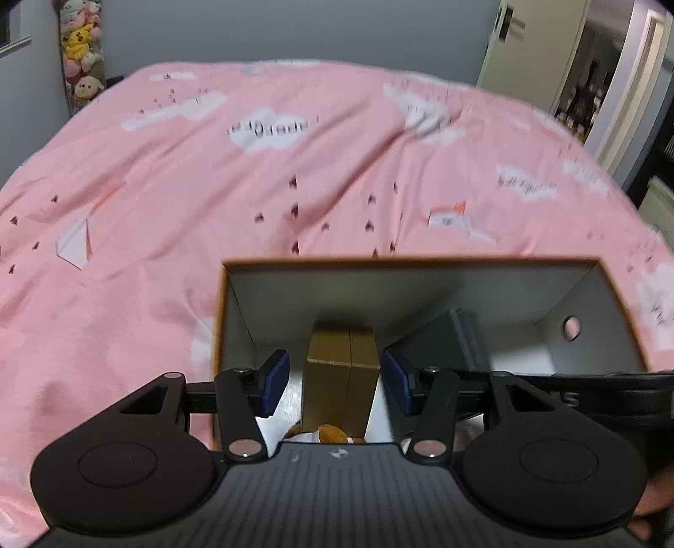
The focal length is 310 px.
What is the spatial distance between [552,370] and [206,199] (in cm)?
41.8

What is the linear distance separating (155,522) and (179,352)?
18.5 centimetres

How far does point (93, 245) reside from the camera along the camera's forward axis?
0.866ft

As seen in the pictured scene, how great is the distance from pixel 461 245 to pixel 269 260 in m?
0.25

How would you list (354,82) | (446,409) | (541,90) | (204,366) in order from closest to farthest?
(446,409), (204,366), (354,82), (541,90)

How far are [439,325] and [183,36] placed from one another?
1.94 meters

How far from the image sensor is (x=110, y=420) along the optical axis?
58 mm

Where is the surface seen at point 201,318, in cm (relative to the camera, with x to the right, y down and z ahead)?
(-10.3, 2.8, 22.0)

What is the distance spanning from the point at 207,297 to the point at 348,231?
17.5cm

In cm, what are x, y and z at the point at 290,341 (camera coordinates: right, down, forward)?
(-3.8, 4.8, 24.7)

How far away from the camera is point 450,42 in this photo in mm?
1446

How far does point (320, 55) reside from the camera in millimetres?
1469

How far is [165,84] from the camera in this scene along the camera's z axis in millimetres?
649

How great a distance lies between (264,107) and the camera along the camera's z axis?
1.478ft

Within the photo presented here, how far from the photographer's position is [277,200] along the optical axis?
0.33m

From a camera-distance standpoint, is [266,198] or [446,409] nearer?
[446,409]

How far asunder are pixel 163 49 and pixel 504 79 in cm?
214.5

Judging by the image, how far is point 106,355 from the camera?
0.17 meters

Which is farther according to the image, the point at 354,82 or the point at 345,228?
the point at 354,82

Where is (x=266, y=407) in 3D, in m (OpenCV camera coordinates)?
(-0.025, 0.044, 0.103)

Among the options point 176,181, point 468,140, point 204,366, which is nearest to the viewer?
point 204,366

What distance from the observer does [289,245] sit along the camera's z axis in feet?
1.03

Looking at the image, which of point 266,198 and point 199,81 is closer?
point 266,198
